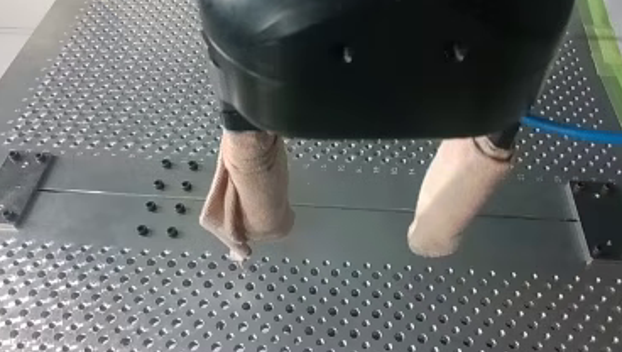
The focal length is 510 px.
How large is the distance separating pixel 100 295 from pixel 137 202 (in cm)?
11.0

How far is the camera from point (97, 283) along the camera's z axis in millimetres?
497

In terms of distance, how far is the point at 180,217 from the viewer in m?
0.546

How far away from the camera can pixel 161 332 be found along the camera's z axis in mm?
467

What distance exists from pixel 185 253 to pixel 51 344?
13.8cm

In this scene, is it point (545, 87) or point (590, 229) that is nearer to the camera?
point (590, 229)

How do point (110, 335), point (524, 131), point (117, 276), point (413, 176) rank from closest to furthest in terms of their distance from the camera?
point (110, 335) < point (117, 276) < point (413, 176) < point (524, 131)

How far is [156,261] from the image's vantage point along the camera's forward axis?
1.681 feet

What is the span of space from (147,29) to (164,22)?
1.06 inches

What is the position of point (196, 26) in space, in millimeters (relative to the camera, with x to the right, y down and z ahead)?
(-167, -219, 766)

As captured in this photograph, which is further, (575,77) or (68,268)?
(575,77)

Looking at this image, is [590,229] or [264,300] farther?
[590,229]

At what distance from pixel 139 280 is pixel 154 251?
0.033 metres

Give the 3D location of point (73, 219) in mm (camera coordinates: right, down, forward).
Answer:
(-248, 45, 547)

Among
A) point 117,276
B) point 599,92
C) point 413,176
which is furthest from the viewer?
point 599,92

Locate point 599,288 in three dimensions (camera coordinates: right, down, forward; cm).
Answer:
(27.6, 10.8, 48.4)

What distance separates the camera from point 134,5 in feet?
2.623

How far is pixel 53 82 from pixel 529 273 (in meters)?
0.624

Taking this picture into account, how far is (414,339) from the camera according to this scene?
0.455 m

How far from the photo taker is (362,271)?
50.0cm

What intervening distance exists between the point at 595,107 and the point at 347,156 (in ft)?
1.073

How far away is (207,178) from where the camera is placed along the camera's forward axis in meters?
0.580

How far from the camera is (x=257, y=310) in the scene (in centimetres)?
47.5
